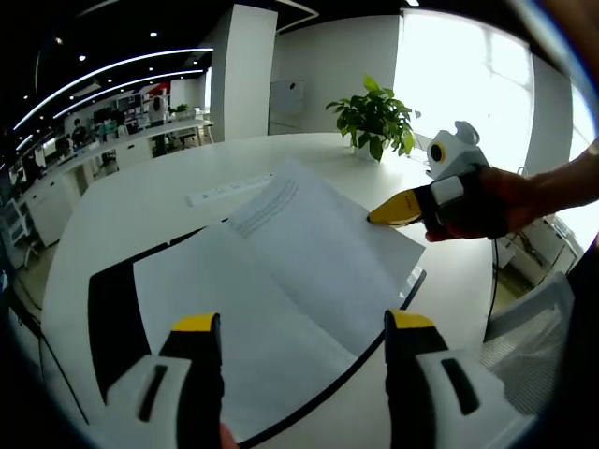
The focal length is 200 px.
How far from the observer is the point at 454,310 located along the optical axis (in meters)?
0.212

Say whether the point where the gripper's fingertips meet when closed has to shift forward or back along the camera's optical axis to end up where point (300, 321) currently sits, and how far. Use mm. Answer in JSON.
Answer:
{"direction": "forward", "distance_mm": 82}

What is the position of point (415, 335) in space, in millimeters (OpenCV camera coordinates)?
(54, 54, 73)

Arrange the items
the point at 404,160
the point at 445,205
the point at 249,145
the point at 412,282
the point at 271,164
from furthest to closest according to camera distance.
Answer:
the point at 404,160 → the point at 249,145 → the point at 271,164 → the point at 412,282 → the point at 445,205

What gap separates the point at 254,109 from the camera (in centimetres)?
248.4

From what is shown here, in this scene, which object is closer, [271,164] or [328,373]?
[328,373]

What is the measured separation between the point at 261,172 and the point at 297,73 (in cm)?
313.6

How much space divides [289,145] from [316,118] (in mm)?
2275

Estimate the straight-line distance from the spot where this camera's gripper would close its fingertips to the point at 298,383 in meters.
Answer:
0.096

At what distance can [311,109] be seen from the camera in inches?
108.21

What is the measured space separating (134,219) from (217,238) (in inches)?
9.67

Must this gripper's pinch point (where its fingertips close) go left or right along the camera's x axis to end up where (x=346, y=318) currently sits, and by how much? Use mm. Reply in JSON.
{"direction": "right", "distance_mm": 46}

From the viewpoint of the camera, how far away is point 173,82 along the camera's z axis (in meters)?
4.087

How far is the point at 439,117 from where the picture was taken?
1605mm

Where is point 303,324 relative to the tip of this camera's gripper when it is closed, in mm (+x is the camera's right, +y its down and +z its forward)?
(-2, 50, 80)

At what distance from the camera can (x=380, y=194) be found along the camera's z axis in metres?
0.514

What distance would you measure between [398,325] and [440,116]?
2.500 meters

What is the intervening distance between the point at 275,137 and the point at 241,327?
103.1 centimetres

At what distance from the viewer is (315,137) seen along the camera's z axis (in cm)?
115.5

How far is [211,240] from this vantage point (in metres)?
0.292

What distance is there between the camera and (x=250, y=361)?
15.5 centimetres

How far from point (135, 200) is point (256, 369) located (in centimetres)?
51.2

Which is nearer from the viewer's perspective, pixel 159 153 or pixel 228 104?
pixel 228 104

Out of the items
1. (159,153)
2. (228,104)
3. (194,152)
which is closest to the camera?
(194,152)

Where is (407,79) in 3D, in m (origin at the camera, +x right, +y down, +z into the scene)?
(1.268, -1.739, 1.644)

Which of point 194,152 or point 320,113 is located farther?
point 320,113

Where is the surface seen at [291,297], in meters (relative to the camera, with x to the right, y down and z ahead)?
(-0.013, 0.087, 0.221)
